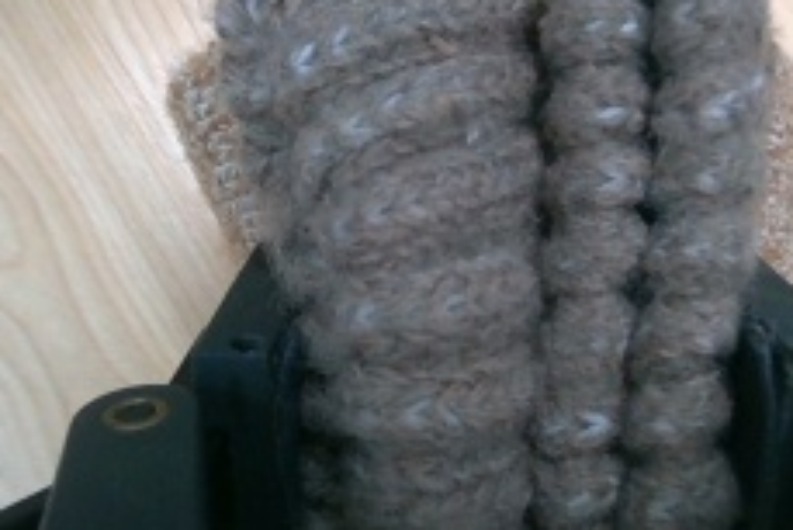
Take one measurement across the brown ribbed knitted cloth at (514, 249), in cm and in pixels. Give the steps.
Real size: about 5.3 cm
Endpoints: (268, 249), (753, 249)
Size in pixels = 753 - 268 = 485 px
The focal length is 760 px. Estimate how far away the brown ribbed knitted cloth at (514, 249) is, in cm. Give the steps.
Distance = focal length * real size / size in pixels = 760 * 5.3 / 485 = 8.3 cm
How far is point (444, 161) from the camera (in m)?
0.079
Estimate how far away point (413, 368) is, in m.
0.076
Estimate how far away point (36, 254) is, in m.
0.184
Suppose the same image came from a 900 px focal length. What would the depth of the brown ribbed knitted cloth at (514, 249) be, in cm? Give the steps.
Distance = focal length * real size / size in pixels = 900 * 5.3 / 485 = 9.8 cm
